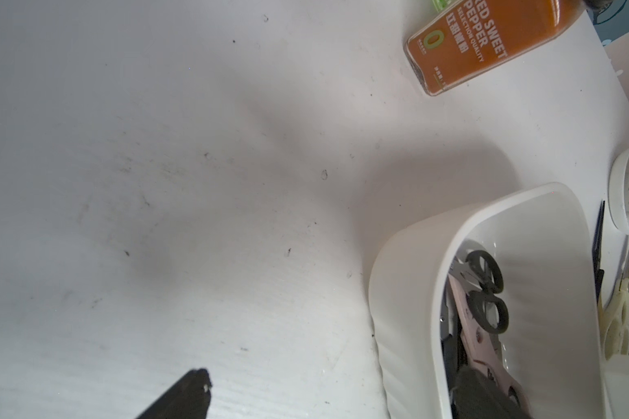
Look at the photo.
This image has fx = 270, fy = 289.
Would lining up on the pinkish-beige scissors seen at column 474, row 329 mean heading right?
Yes.
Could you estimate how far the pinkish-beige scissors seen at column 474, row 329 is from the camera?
7.3 inches.
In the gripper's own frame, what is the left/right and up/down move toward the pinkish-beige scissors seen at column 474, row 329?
3.7 inches right, 2.2 inches down.
